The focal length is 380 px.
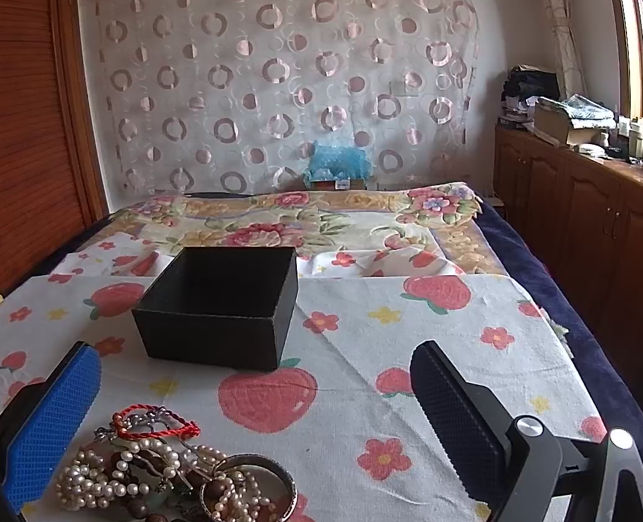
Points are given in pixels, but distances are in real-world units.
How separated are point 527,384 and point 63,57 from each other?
1.594 m

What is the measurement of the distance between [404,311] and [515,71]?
6.647 ft

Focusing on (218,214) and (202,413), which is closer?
(202,413)

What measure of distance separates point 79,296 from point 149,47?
2.004 meters

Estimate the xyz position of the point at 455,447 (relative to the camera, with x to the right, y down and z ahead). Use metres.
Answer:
(0.034, 0.045, 0.080)

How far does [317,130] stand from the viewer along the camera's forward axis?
2.077 metres

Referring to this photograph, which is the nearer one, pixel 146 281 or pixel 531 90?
pixel 146 281

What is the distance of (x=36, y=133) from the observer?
94.0cm

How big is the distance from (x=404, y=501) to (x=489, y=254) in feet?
3.194

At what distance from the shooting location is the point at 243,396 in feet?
0.937

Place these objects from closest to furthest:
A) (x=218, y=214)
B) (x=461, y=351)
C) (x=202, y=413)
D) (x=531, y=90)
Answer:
(x=202, y=413)
(x=461, y=351)
(x=218, y=214)
(x=531, y=90)

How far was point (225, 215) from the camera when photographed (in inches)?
55.46

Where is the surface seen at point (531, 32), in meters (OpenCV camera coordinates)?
(1.344, -1.320, 1.731)

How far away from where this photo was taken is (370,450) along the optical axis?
238mm

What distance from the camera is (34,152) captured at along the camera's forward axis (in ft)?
3.108

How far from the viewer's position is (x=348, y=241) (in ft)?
3.886

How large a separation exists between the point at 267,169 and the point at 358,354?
1960 millimetres

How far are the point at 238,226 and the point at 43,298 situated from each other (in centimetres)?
93.9

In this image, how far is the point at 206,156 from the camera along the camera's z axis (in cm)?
211.1

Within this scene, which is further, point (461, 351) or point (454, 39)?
point (454, 39)

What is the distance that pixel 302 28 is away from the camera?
1792 millimetres

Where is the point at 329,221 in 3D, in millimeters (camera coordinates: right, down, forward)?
(28, -135, 1314)

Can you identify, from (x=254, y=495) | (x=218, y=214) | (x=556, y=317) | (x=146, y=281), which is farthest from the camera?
(x=218, y=214)
